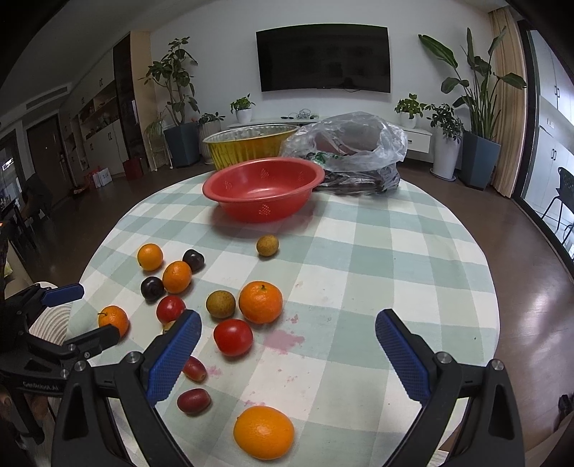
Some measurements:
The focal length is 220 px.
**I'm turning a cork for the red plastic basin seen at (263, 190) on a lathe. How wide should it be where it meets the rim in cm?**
18.0 cm

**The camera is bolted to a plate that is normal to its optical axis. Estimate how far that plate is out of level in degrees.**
56°

